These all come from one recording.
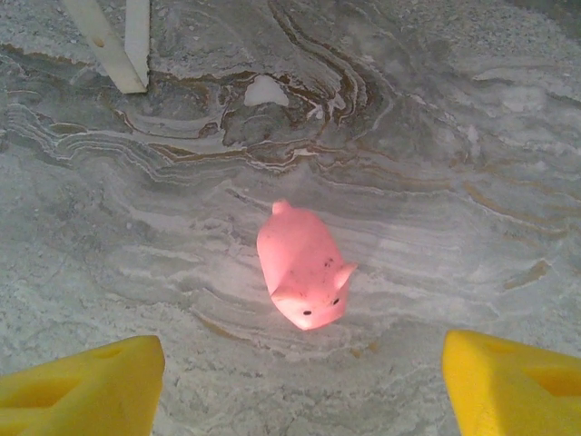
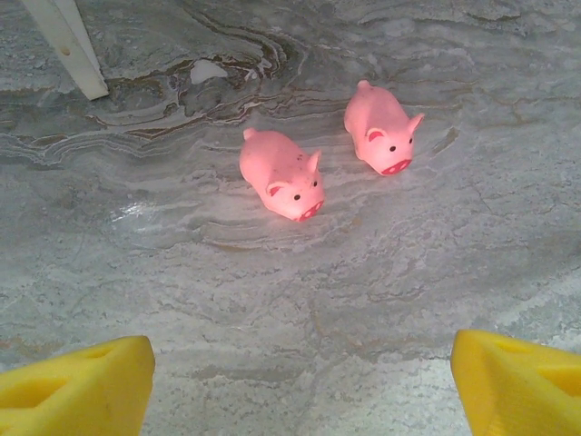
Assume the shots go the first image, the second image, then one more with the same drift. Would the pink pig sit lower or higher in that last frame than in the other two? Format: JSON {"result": "higher"}
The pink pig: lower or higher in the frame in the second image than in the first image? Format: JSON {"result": "higher"}
